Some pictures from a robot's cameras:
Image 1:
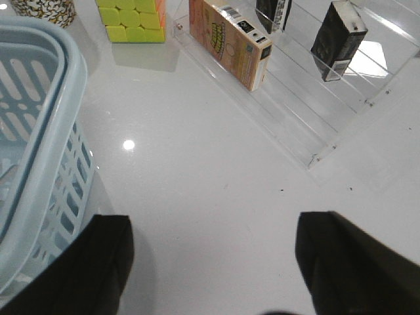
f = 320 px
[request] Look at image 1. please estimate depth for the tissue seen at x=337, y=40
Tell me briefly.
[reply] Approximately 35.7 centimetres.
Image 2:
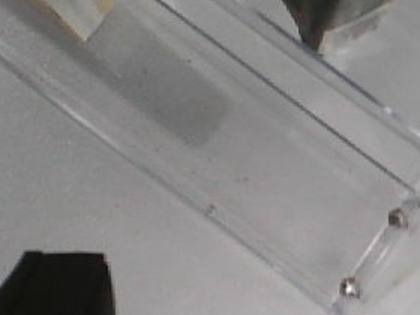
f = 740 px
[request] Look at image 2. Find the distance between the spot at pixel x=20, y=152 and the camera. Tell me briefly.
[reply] Somewhere near 29.9 centimetres.
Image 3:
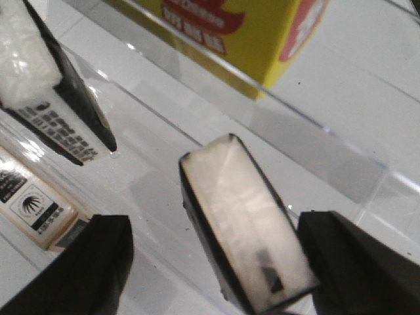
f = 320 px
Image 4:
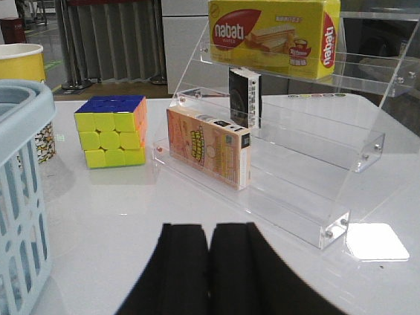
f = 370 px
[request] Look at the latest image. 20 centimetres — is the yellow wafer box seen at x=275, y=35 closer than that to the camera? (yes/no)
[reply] No.
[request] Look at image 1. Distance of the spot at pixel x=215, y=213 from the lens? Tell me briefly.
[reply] 38.7 centimetres, roughly.
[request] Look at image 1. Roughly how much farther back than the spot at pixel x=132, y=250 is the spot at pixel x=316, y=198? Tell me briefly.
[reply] Just about 29.3 centimetres.
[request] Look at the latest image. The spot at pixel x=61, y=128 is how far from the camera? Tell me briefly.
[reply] Maybe 73.3 centimetres.
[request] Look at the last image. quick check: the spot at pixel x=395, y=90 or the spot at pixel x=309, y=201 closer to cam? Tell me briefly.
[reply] It looks like the spot at pixel x=395, y=90 is nearer.
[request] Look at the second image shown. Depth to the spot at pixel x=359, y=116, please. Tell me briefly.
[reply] Close to 29.4 centimetres.
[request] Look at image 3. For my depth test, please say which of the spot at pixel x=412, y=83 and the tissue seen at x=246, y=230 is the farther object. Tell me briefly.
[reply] I think the spot at pixel x=412, y=83.
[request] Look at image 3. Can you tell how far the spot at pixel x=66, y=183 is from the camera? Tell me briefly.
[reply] Its depth is about 24.9 centimetres.
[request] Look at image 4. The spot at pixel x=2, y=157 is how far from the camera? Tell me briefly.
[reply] Around 21.2 centimetres.
